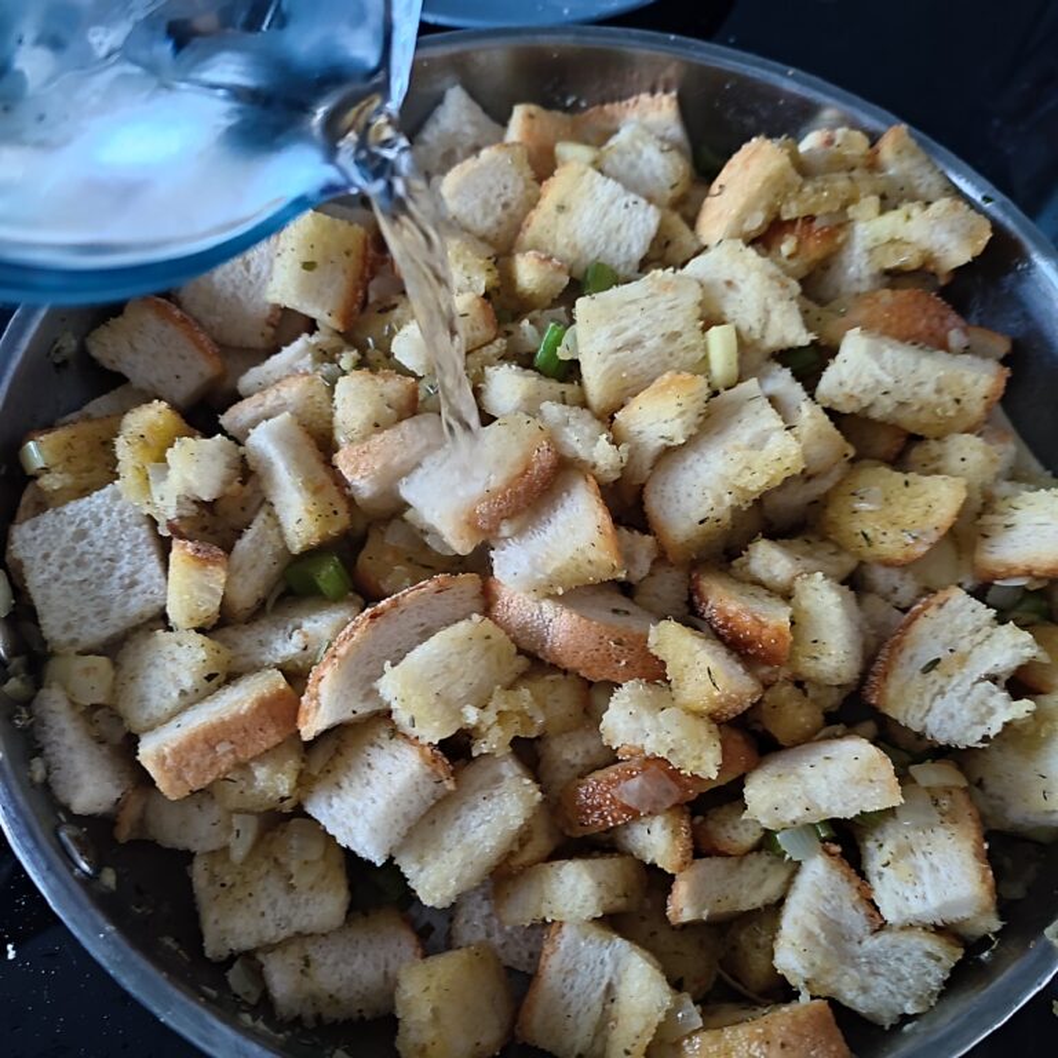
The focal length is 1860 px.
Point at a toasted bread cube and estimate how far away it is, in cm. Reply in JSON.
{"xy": [911, 385], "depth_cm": 41.5}
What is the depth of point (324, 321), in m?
0.434
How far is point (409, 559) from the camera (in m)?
0.417
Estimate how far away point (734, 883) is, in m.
0.394
